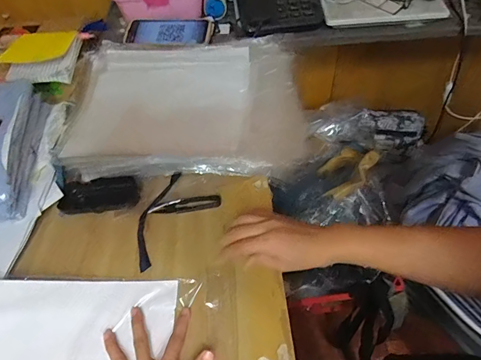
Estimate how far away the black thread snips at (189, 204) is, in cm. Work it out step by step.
Opposite edges: (149, 210), (221, 200)
Physical size ≈ 10.7 cm
Size in pixels = √((221 − 149)² + (210 − 200)²) = 73 px
Focal length ≈ 360 px
Depth = focal length × physical size / size in pixels = 360 × 10.7 / 73 = 52.8 cm
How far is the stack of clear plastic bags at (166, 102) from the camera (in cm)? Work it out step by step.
Opposite edges: (59, 142), (307, 134)
Physical size ≈ 39.8 cm
Size in pixels = √((307 − 59)² + (142 − 134)²) = 248 px
Depth = focal length × physical size / size in pixels = 360 × 39.8 / 248 = 57.8 cm
